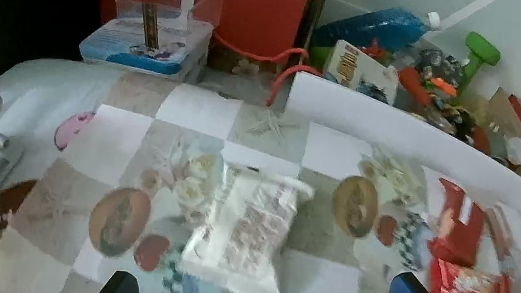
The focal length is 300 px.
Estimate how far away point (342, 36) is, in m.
0.43
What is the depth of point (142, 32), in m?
0.30
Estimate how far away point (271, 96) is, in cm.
29.5
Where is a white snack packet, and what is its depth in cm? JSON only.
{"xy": [234, 251], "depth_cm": 17.6}
